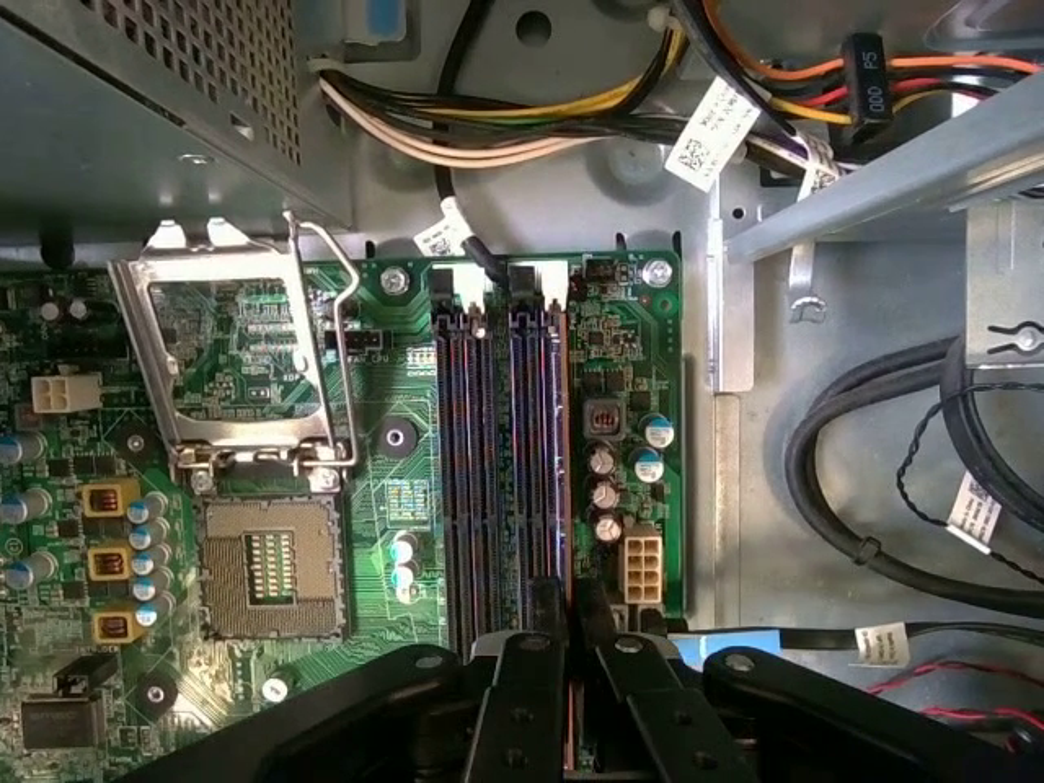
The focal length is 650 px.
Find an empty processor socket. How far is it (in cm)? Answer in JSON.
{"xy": [269, 563], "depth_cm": 18.5}
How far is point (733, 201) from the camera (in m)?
0.180
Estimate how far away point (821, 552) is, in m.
0.200
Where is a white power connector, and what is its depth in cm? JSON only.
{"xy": [637, 571], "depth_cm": 17.6}
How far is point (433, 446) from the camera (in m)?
0.181
